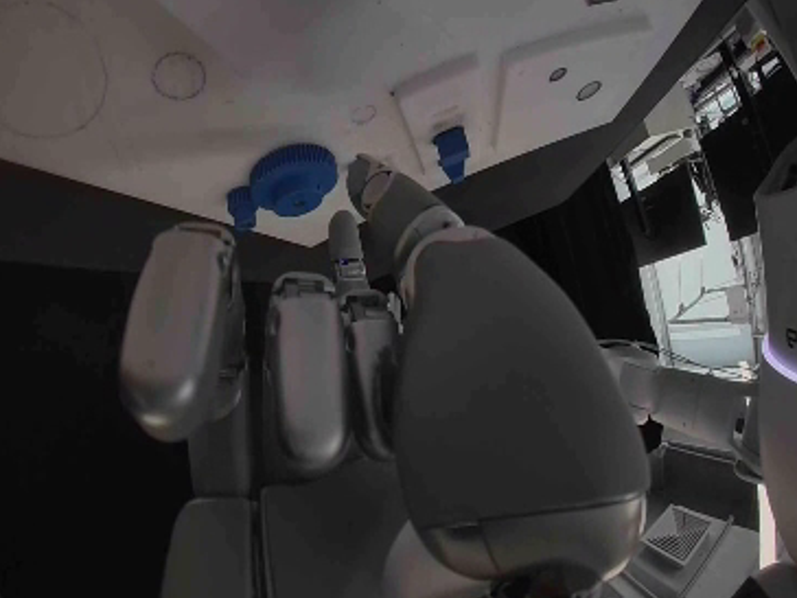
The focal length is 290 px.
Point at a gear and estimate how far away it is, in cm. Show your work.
Pixel: (287, 178)
Edges: (283, 147), (305, 213)
Size in the image = sqrt((305 - 283)^2 + (213 - 147)^2) = 70 px
Real size: about 4.3 cm
Depth = focal length * real size / size in the image = 290 * 4.3 / 70 = 17.8 cm
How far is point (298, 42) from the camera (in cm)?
10.1
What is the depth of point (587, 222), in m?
1.264
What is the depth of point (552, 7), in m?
0.119
